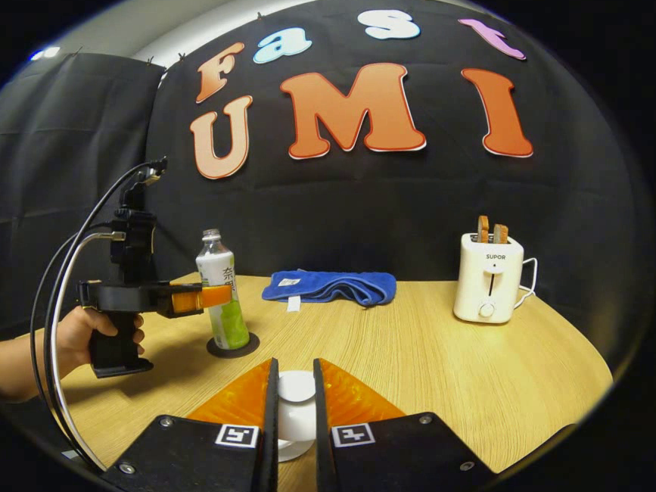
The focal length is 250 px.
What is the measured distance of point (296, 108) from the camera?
22.09 inches

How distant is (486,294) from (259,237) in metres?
0.613

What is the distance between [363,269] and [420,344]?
33.3 cm

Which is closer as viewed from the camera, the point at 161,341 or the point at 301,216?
the point at 161,341

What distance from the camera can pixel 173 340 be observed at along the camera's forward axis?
34.1cm

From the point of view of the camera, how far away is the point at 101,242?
0.589 metres

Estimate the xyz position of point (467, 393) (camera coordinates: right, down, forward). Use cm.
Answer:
(17.1, 18.5, 19.1)

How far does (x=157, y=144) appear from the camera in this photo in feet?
2.572

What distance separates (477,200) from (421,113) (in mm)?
260

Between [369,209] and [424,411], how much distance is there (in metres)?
0.502

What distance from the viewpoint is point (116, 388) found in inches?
6.83

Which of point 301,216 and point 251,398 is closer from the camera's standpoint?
point 251,398

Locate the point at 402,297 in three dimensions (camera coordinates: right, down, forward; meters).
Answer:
(0.175, 0.131, 0.532)

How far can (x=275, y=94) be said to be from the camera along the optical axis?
0.562m

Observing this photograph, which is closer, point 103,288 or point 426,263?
point 103,288

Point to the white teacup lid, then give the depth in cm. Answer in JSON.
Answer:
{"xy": [296, 389], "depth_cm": 10.9}

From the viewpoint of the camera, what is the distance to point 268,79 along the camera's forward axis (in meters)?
0.557

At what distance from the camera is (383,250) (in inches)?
23.86
